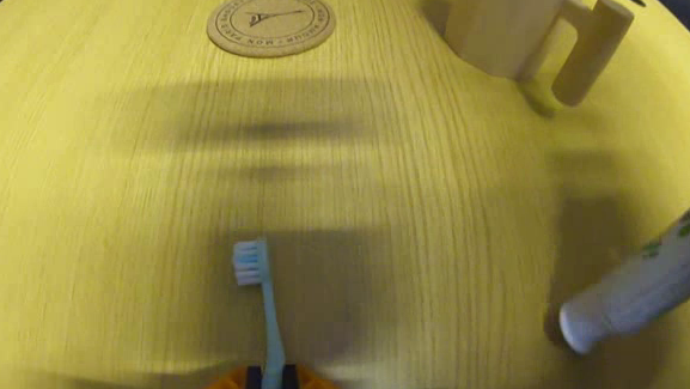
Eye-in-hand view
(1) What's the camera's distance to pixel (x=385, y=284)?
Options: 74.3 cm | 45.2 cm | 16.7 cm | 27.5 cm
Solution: 16.7 cm
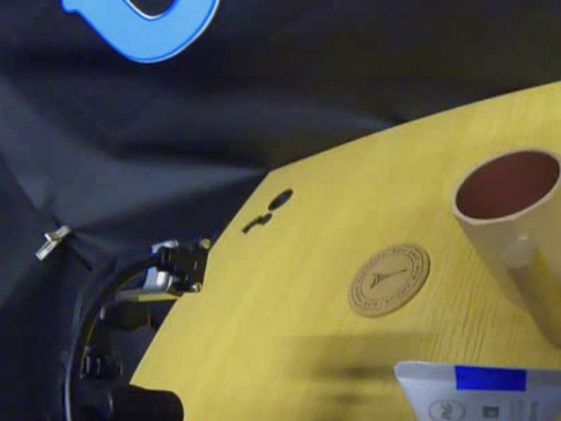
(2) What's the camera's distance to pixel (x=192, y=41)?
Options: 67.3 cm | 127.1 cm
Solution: 67.3 cm
